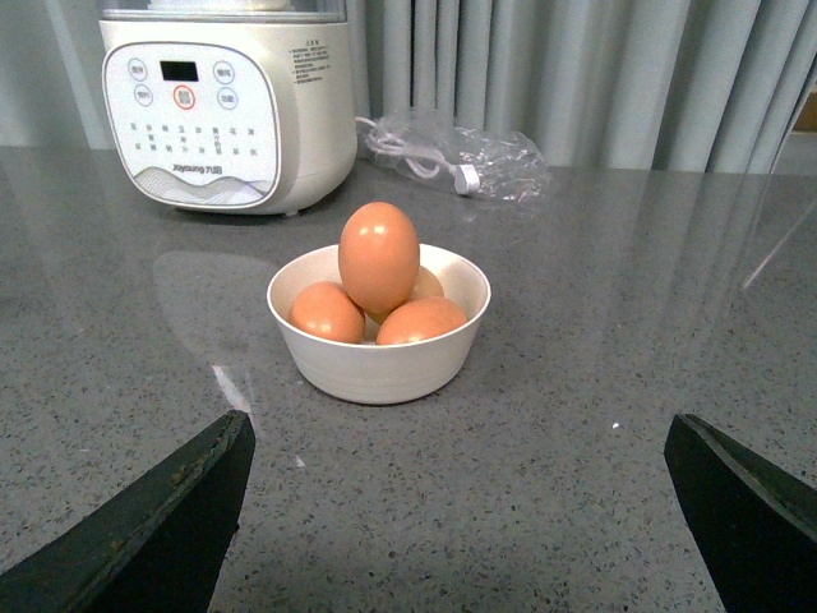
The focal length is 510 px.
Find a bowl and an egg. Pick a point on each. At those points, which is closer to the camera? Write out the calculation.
Bowl: at (367, 373), depth ≈ 23.9 cm
Egg: at (324, 312), depth ≈ 26.5 cm
Depths: 23.9 < 26.5
Closer to the camera: bowl
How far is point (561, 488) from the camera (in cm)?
21.8
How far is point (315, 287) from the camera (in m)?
0.28
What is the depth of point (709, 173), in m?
0.66
